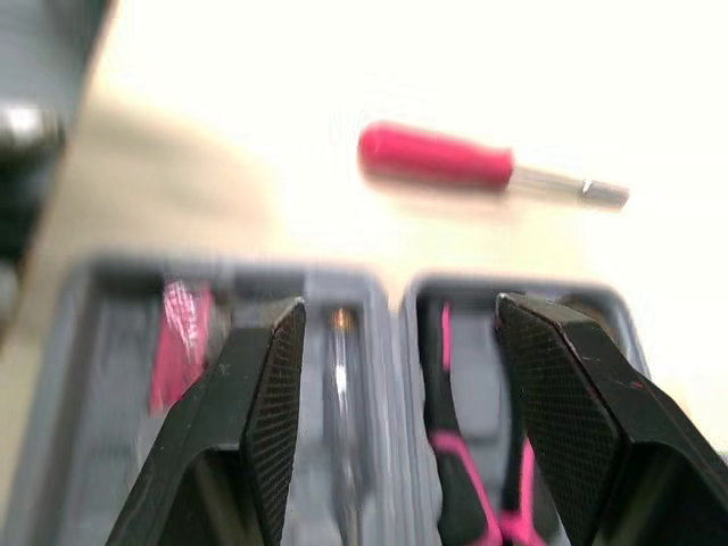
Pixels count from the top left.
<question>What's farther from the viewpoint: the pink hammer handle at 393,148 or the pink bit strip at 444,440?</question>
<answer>the pink hammer handle</answer>
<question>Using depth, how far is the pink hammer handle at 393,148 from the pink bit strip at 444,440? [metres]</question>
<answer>0.142 metres</answer>
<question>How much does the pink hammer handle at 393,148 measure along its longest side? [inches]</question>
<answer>3.4 inches</answer>
